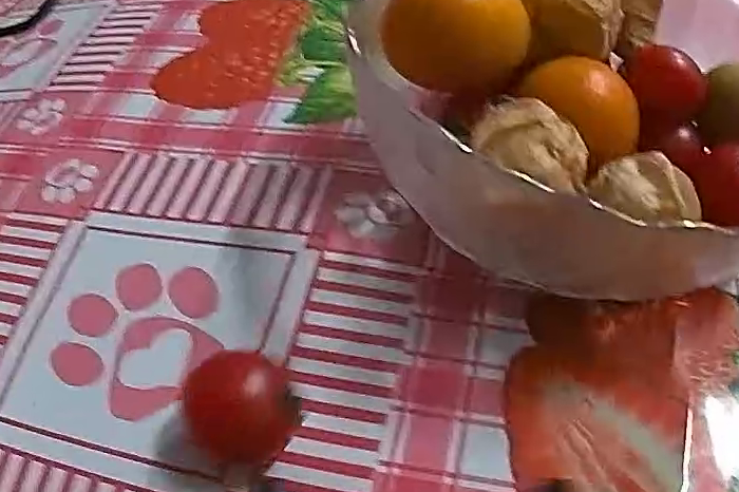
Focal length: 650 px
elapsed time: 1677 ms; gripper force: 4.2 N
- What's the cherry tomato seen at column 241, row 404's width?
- Approximately 0.024 metres.
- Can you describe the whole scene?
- A table is covered with a pink, red and white cloth decorated with paw prints, stripes and strawberries. A translucent bowl at the upper right holds orange and red round fruits along with some in papery tan husks. A single red tomato lies on the cloth outside the bowl.
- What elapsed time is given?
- 1677 ms
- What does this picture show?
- A small red tomato sits on a patterned pink and white tablecloth beside a bowl of mixed small fruits.
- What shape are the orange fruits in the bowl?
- They are round.
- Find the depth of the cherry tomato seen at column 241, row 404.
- About 0.120 metres.
